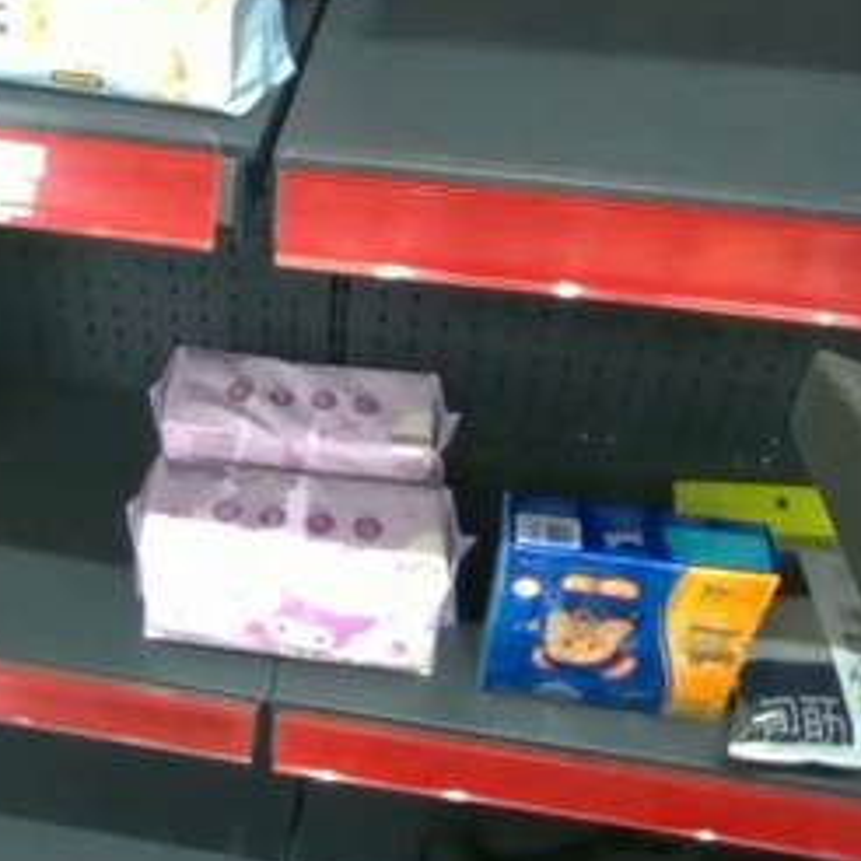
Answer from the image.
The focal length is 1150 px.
The distance from the camera to the small blue carton located at (624,603) is 69.2 cm.
The span of the small blue carton located at (624,603) from edge to edge is 16.0 cm.
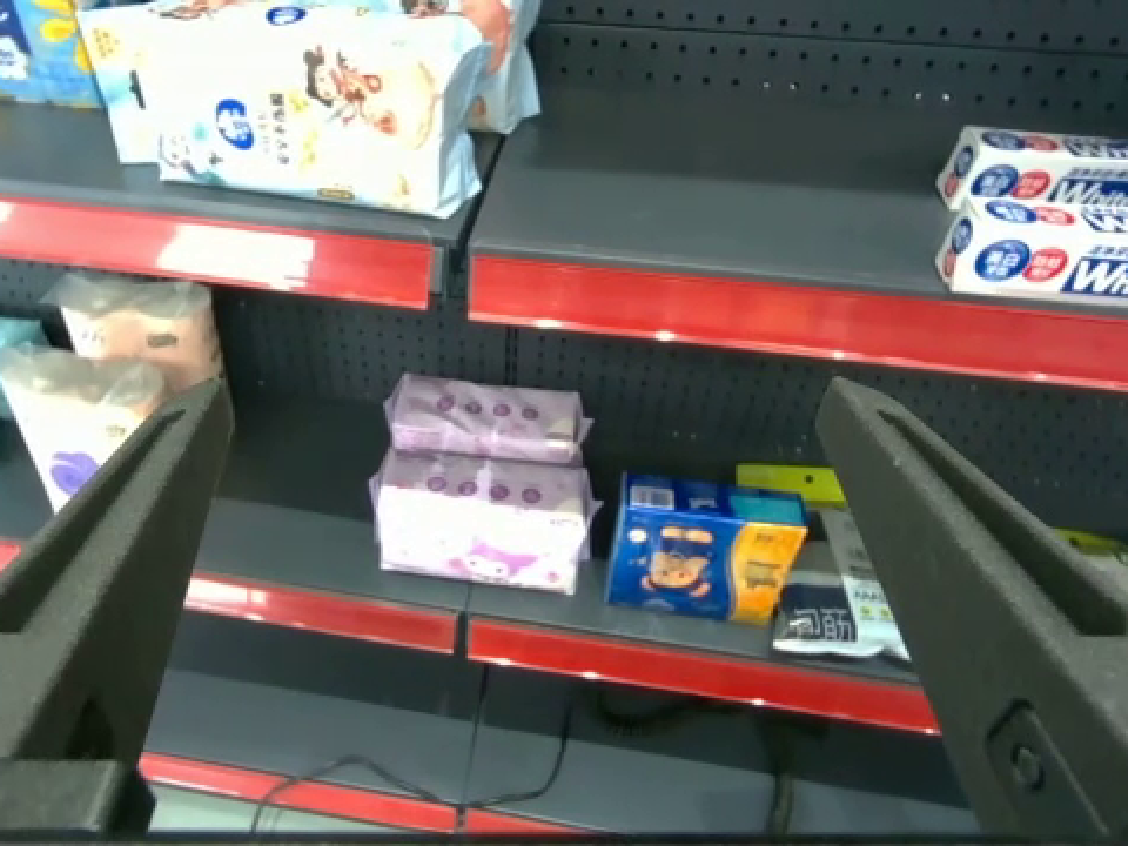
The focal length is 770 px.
The distance from the camera to the blue box located at (685,541) is 69.1 cm.
The span of the blue box located at (685,541) from edge to edge is 16.3 cm.
